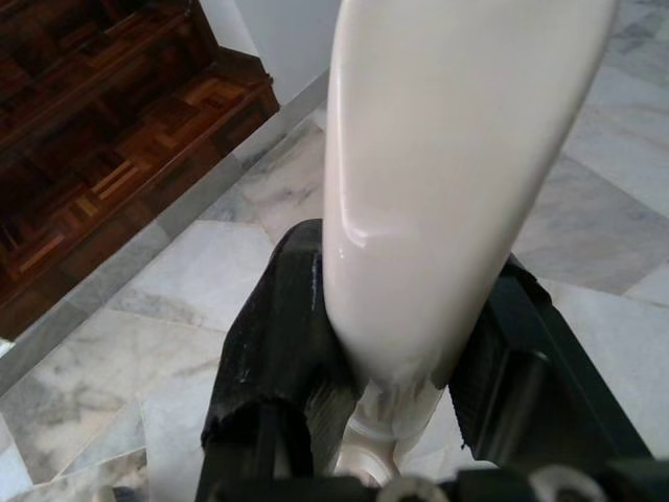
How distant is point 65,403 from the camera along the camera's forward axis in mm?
915

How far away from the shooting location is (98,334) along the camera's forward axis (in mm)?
1002

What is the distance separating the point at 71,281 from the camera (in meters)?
0.97

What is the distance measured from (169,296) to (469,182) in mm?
1032

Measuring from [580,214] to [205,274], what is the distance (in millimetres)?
840

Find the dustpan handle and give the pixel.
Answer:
(439, 210)

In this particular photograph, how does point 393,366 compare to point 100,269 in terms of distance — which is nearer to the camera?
point 393,366

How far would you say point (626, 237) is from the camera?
828mm

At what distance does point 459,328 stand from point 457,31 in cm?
4.7

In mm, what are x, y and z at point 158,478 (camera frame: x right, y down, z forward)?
(-322, 424, 771)

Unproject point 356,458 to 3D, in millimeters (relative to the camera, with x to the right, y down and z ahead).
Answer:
(4, 43, 86)

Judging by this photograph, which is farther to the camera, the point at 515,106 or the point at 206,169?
the point at 206,169

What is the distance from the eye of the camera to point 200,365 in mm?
879

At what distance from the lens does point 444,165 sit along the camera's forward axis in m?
0.07

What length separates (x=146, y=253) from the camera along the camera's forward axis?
1.08 metres

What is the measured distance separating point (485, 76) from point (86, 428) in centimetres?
104.1

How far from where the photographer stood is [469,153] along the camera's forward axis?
0.234 ft
